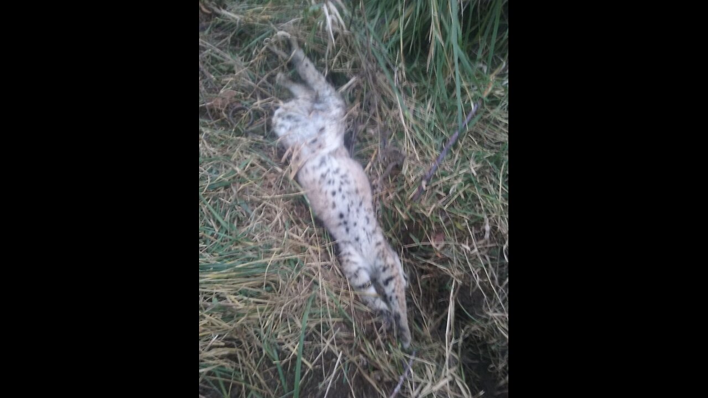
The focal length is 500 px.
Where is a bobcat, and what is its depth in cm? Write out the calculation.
Pixel: (341, 189)
Endpoints: (281, 52), (404, 347)
Apparent span = √((404 - 281)² + (347 - 52)²) = 320 px
Physical span ≈ 94.0 cm
Depth = focal length · physical span / apparent span = 500 · 94.0 / 320 = 146.9 cm
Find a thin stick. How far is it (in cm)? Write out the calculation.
Pixel: (444, 153)
Endpoints: (412, 199), (477, 104)
Apparent span = √((477 - 412)² + (199 - 104)²) = 115 px
Physical span ≈ 33.7 cm
Depth = focal length · physical span / apparent span = 500 · 33.7 / 115 = 146.5 cm
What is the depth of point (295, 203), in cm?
145.1
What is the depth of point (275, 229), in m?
1.426
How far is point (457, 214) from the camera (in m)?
1.473
